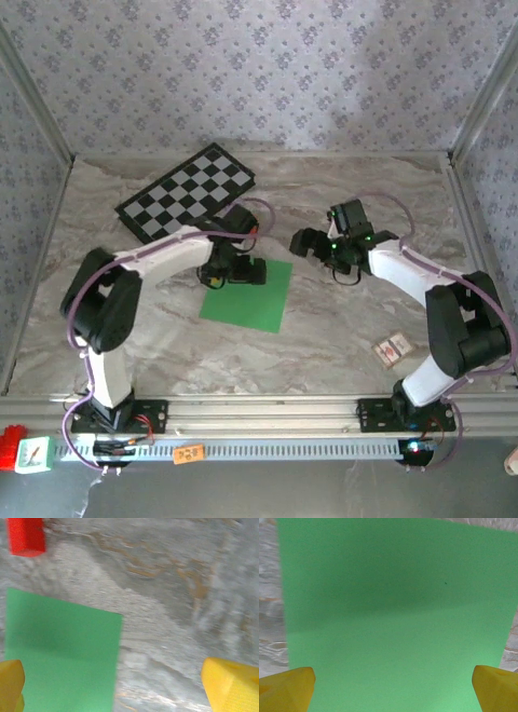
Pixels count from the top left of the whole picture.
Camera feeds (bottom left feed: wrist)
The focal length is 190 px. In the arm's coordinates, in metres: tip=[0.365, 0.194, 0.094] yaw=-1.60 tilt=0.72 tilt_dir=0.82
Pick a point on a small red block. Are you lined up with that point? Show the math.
Small red block: pixel (25, 525)
Spot straight below the gripper: (162, 639)
Error right in the image ~ -0.137 m
Error up in the image ~ 0.116 m
Image right, in the arm's axes = (cos(yaw), sin(yaw)) = (cos(-1.60), sin(-1.60)) = (-0.029, -1.000)
Image up, in the arm's axes = (-sin(yaw), cos(yaw)) = (1.000, -0.029)
Move = error right * image right + error up * image up = -0.137 * (-0.029, -1.000) + 0.116 * (1.000, -0.029) = (0.120, 0.134) m
New position = tip + move = (0.365, 0.194) + (0.120, 0.134) = (0.485, 0.328) m
Distance to move = sqrt(0.120**2 + 0.134**2) = 0.180 m
Lined up (within 0.02 m)? 0.180 >= 0.02, so no
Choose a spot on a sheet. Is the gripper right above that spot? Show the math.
Sheet: pixel (63, 649)
Spot straight below the gripper: (162, 639)
Error right in the image ~ -0.117 m
Error up in the image ~ -0.024 m
Image right, in the arm's axes = (cos(yaw), sin(yaw)) = (cos(-1.60), sin(-1.60)) = (-0.029, -1.000)
Image up, in the arm's axes = (-sin(yaw), cos(yaw)) = (1.000, -0.029)
Move = error right * image right + error up * image up = -0.117 * (-0.029, -1.000) + (-0.024) * (1.000, -0.029) = (-0.021, 0.118) m
New position = tip + move = (0.365, 0.194) + (-0.021, 0.118) = (0.344, 0.312) m
Distance to move = sqrt((-0.021)**2 + 0.118**2) = 0.120 m
Lined up (within 0.02 m)? 0.120 >= 0.02, so no
